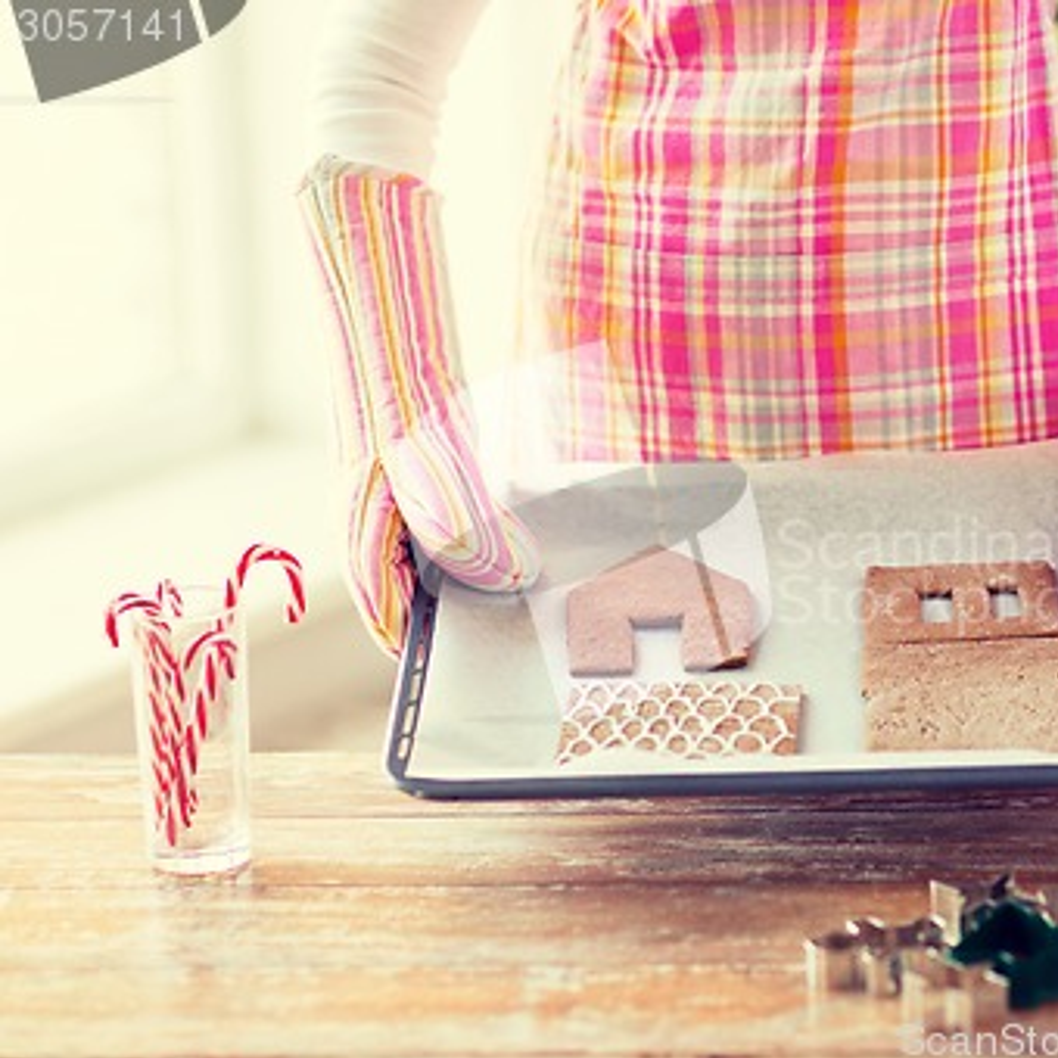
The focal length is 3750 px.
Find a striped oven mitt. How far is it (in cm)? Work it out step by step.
Pixel: (399, 396)
Edges: (356, 166), (399, 645)
Span in pixels = sqrt((399 - 356)^2 + (645 - 166)^2) = 481 px
Physical span: about 26.3 cm
Distance = focal length * physical span / span in pixels = 3750 * 26.3 / 481 = 205.0 cm
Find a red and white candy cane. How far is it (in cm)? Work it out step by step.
Pixel: (210, 673)
Edges: (197, 757), (216, 630)
Span in pixels = sqrt((216 - 197)^2 + (757 - 630)^2) = 128 px
Physical span: about 6.7 cm
Distance = focal length * physical span / span in pixels = 3750 * 6.7 / 128 = 196.3 cm
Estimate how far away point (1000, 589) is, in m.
2.055
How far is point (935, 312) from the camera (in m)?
2.245
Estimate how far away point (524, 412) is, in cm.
231.9
